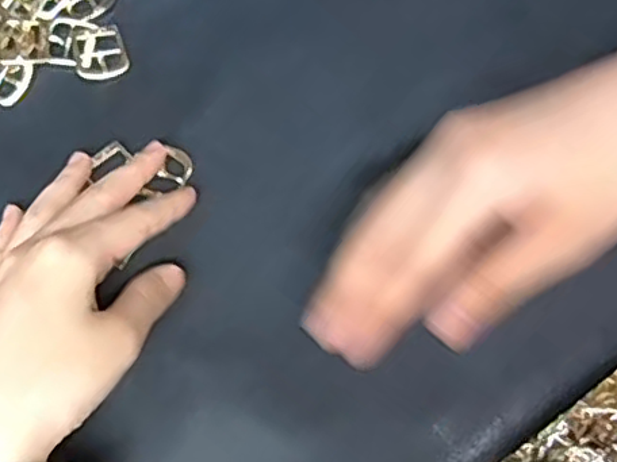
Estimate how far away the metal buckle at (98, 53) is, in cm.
38.5
